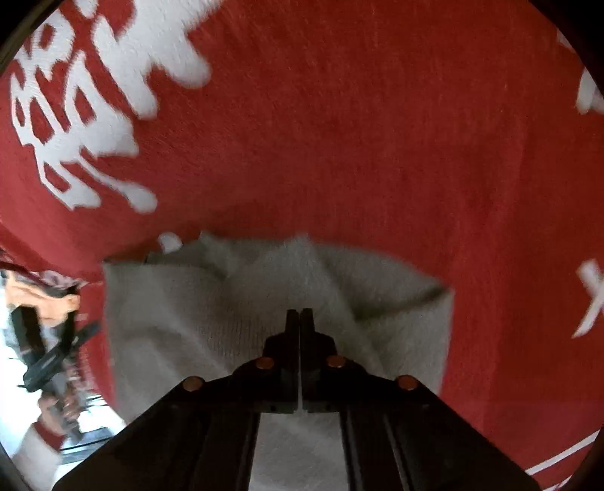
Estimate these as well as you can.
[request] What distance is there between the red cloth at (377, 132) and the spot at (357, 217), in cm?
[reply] 6.1
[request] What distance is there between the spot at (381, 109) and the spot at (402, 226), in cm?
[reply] 7.4
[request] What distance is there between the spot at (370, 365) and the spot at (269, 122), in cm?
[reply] 13.5
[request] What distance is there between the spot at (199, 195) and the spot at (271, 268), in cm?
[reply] 6.9
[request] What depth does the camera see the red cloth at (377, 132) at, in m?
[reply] 0.094
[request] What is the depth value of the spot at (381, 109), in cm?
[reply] 8.2
